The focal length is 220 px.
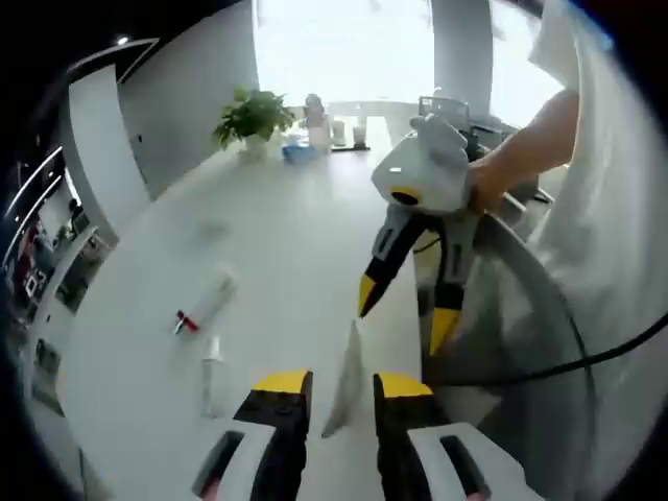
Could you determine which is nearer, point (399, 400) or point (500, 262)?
point (399, 400)

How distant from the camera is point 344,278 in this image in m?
0.366

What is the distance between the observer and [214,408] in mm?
210

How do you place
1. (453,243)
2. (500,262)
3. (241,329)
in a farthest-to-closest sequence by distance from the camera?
(241,329) → (500,262) → (453,243)

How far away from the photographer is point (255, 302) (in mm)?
346

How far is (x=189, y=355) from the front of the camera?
0.922 ft

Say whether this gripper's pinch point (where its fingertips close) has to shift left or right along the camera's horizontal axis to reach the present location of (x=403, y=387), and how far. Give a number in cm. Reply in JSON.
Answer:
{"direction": "right", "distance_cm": 3.0}

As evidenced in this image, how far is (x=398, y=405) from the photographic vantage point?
0.077 m

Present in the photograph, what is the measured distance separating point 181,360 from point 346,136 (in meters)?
1.125

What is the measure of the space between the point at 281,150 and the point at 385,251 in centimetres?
92.4

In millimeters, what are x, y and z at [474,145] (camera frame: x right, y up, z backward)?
(945, 927, -1215)

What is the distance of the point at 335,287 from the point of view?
0.355 metres

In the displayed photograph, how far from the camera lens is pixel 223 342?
0.297m

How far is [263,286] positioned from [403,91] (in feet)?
7.494

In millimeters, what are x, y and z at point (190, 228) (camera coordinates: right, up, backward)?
(-458, 132, -531)

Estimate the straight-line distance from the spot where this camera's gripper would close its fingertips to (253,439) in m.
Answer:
0.078

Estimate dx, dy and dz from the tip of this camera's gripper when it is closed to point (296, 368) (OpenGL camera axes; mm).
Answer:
(-61, -78, -146)

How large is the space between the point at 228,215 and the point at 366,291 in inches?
19.62

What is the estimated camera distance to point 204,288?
37.2 cm

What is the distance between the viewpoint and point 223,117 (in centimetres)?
68.4

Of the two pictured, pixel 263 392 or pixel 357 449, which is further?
pixel 357 449

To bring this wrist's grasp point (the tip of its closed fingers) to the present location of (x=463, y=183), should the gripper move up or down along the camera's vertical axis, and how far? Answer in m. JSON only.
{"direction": "up", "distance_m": 0.120}

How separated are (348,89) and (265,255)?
2135 mm

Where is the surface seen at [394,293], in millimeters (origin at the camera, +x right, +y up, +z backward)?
(77, -33, -338)

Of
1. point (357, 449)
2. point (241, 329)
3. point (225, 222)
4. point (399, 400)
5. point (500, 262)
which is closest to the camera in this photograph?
point (399, 400)

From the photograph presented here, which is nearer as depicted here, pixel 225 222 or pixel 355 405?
pixel 355 405

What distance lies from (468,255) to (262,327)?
0.290 m
